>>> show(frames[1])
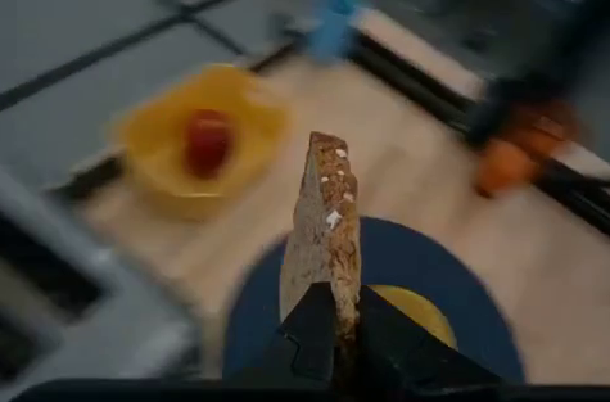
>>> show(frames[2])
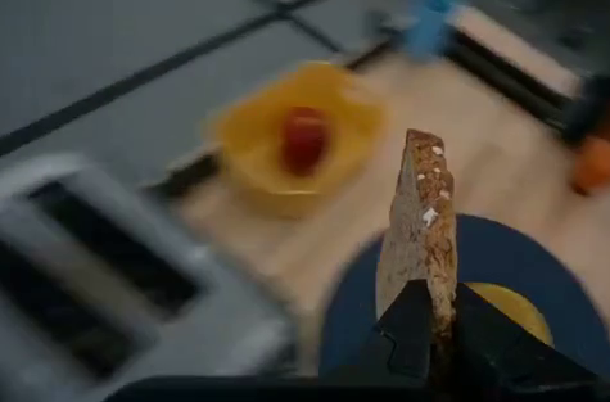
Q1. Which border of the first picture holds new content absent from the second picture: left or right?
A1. right

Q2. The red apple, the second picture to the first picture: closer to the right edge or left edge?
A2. left edge

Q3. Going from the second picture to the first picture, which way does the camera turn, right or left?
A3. right

